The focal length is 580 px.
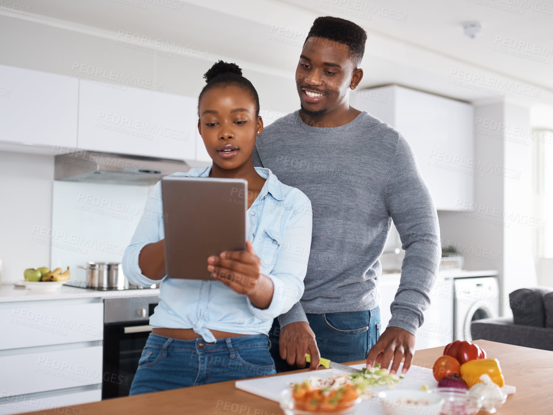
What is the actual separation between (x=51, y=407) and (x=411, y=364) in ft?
6.83

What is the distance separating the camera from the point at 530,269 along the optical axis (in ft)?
17.5

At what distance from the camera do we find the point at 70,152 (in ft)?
10.5

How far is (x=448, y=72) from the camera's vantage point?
4.43 m

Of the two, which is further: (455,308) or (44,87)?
(455,308)

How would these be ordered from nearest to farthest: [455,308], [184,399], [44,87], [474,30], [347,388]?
[347,388], [184,399], [44,87], [474,30], [455,308]

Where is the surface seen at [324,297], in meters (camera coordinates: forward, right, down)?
(1.60, 0.13, 0.25)

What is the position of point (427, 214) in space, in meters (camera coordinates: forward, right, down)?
(1.53, 0.40, 0.02)

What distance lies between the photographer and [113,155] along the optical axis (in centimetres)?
325

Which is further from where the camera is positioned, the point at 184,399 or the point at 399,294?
the point at 399,294

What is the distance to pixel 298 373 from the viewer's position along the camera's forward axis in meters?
1.25

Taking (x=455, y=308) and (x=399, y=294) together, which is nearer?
(x=399, y=294)

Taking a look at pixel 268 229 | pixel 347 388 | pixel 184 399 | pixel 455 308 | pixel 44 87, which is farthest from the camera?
pixel 455 308

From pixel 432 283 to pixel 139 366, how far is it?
0.75m

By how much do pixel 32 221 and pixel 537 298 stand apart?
2819 mm

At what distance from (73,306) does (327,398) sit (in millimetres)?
2257

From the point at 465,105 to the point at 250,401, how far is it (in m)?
4.69

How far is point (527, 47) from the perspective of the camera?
166 inches

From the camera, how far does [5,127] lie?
285 centimetres

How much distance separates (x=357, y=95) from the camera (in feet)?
15.6

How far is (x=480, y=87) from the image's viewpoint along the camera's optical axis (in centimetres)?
482

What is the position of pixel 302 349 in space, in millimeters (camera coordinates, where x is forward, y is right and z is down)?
(1363, 62, 337)

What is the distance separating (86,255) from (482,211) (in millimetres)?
3478
